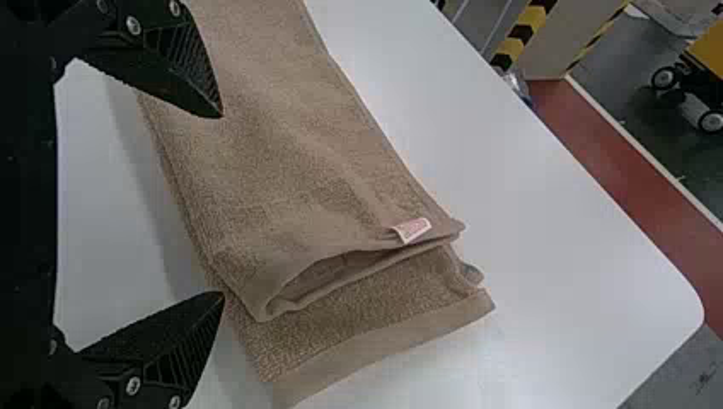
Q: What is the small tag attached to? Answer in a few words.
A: The edge of the brown towel
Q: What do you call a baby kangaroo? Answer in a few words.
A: A joey
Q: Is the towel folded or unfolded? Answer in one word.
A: Folded
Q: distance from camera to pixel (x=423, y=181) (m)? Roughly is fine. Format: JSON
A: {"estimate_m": 0.3}
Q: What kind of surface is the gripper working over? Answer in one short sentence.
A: It is working over a smooth white tabletop with a rounded corner.
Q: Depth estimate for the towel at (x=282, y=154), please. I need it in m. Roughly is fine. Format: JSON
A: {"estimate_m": 0.3}
